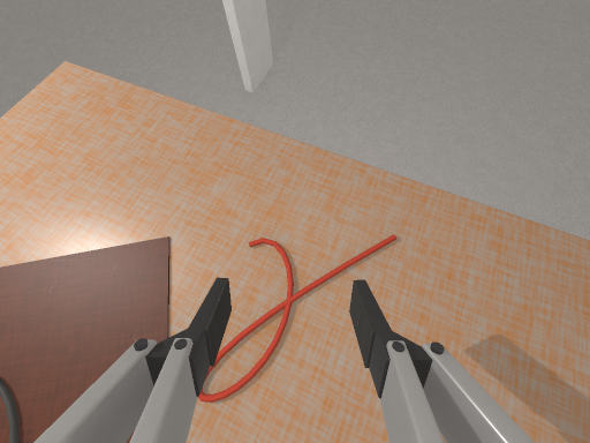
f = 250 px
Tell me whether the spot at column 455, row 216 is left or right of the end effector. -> right
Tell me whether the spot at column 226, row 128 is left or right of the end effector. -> left
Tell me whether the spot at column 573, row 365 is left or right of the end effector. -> right
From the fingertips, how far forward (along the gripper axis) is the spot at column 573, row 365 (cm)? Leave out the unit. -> 2.0
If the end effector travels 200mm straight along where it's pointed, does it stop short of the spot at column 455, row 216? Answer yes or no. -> no
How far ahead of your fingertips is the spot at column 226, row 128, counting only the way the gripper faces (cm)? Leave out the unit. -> 20.3
